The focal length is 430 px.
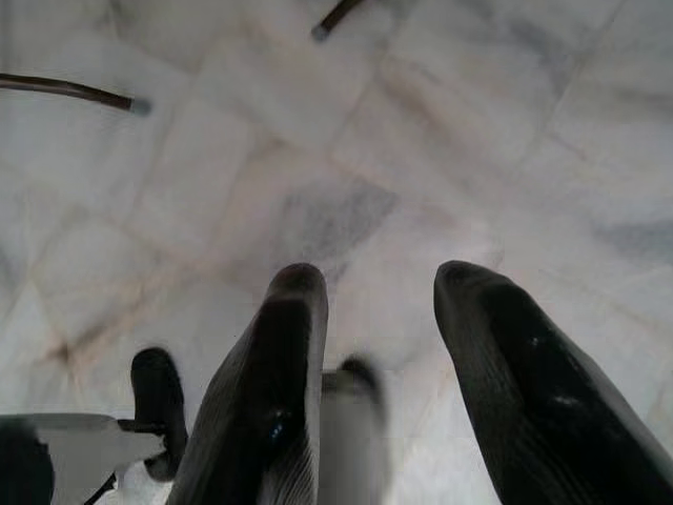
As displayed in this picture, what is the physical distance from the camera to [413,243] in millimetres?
652

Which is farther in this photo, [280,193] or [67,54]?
[67,54]

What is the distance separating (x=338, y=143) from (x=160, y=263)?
349mm

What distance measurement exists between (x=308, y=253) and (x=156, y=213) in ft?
0.884

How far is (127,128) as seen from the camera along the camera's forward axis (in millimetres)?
759

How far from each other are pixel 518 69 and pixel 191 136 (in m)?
0.549

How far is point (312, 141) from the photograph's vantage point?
2.280 feet

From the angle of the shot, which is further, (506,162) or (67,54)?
(67,54)

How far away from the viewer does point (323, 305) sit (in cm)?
9.1

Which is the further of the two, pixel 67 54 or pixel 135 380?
pixel 67 54

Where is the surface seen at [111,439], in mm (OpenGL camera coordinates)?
(-243, -202, -455)

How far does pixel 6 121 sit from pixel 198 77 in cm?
40.3

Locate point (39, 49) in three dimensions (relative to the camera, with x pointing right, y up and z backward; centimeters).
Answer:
(-60.8, 40.9, -85.9)

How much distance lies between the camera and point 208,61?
76.4 cm

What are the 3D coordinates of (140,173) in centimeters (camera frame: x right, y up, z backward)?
(-34.1, 13.4, -72.8)

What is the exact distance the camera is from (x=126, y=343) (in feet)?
2.221

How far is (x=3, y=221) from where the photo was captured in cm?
74.4

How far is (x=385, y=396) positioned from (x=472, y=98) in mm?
480

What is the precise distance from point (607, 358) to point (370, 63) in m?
0.575

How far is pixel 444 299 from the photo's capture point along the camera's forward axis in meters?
0.094

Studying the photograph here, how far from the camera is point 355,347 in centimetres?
63.7
